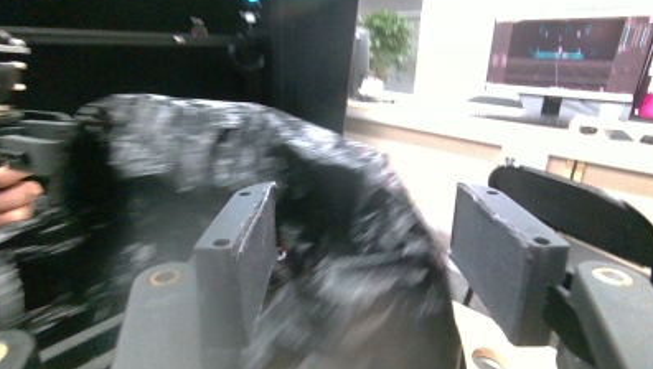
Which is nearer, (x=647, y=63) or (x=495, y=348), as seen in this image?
(x=495, y=348)

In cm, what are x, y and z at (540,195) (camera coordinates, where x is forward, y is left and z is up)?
(95.4, -57.9, -2.9)

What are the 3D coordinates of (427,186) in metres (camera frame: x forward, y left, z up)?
(1.837, -0.524, -0.013)

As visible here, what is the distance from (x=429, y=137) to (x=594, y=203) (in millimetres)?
969

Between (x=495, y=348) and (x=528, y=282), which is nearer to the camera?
(x=528, y=282)

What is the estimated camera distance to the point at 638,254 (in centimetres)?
79.3

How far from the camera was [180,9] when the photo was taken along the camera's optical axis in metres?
1.505

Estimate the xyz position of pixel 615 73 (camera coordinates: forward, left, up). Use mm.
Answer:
(1456, -1206, 464)

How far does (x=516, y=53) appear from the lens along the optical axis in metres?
1.693

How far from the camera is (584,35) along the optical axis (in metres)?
1.495

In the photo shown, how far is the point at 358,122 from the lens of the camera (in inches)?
78.43

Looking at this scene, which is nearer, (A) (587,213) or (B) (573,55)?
(A) (587,213)

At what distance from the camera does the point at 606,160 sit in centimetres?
128.9

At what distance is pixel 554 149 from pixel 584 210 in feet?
2.028

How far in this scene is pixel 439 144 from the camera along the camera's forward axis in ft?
5.639

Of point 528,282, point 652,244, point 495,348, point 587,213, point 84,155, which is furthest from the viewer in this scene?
point 587,213

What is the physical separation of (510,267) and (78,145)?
326 millimetres

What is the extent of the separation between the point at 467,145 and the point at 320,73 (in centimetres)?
74.2

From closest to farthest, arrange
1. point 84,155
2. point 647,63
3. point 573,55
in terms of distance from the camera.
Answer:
point 84,155 < point 647,63 < point 573,55

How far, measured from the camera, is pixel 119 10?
4.400ft

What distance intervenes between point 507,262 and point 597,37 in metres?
1.882

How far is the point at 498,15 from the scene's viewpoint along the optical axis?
5.586ft

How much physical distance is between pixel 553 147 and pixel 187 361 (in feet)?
5.303
